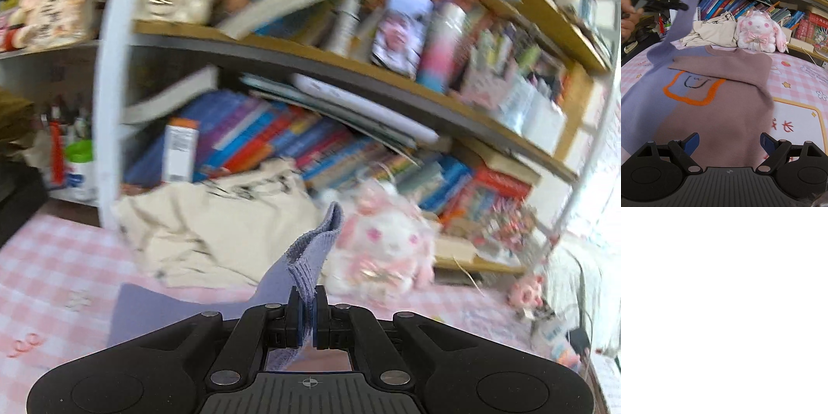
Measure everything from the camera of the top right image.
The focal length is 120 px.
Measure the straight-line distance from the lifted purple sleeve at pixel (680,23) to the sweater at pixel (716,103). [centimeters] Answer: 20.0
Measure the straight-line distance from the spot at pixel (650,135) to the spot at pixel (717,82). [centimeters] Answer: 18.9
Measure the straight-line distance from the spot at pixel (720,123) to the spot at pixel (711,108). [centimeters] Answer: 3.8
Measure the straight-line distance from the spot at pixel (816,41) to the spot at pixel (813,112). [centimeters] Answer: 42.0
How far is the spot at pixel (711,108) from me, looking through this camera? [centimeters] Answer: 22.8
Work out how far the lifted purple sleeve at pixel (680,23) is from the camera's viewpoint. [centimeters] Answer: 21.0
